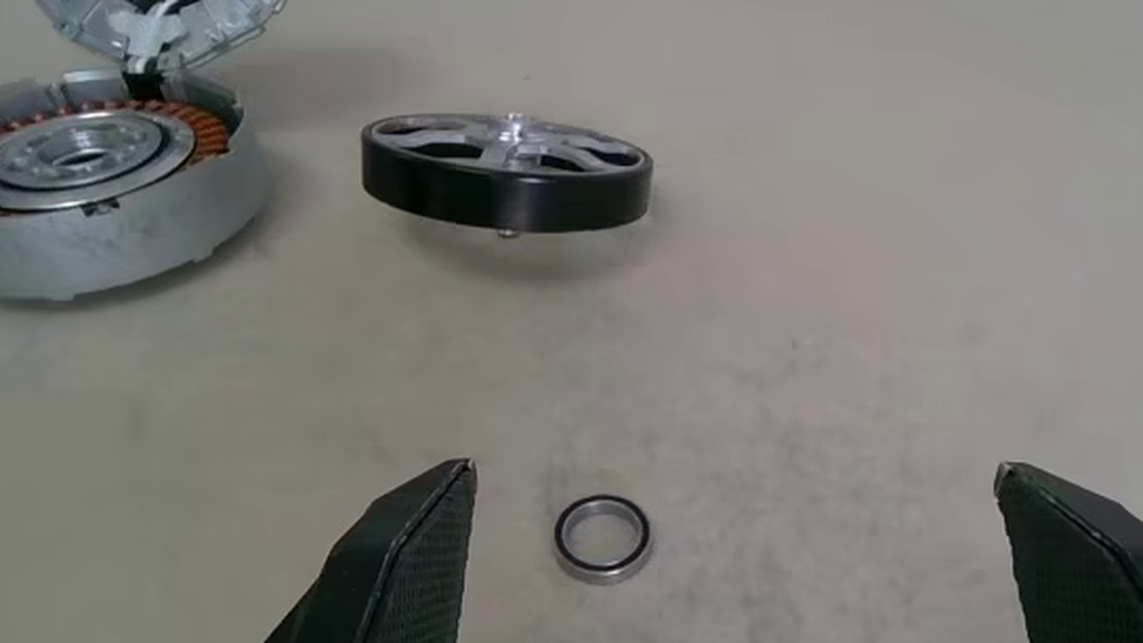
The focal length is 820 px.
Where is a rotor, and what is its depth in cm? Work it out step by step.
Location: (507, 171)
Opposite edges: (362, 175), (650, 175)
Apparent size = 650 - 362 = 288 px
Real size ~ 7.5 cm
Distance from the camera = focal length * real size / apparent size = 820 * 7.5 / 288 = 21.4 cm
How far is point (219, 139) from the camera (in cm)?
24.0
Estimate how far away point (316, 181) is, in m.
0.26
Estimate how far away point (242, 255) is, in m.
0.23
